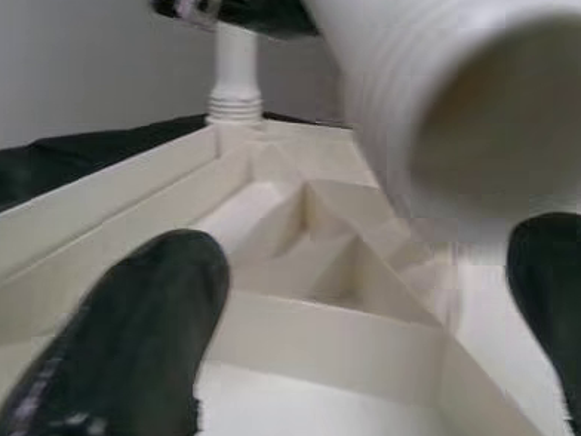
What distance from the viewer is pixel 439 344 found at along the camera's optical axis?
244mm

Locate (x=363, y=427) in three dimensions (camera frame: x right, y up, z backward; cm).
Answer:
(2.7, -7.6, -22.1)

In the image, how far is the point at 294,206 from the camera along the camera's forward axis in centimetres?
40.7

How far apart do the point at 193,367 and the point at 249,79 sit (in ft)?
1.333

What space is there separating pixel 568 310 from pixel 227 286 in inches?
2.17

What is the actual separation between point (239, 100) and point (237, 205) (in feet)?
0.296

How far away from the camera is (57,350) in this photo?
6.8cm

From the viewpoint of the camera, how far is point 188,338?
8.0 cm

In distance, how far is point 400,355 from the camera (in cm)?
24.3

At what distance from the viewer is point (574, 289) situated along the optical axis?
80mm

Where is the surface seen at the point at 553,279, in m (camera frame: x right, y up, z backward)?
(0.038, -0.009, -0.085)

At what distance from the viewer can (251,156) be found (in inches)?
18.95

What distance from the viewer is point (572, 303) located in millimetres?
80

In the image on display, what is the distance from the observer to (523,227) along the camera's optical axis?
0.098m

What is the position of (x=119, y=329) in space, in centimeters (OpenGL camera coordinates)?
(-1.9, -1.3, -6.9)

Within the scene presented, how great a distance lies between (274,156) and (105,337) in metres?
0.422
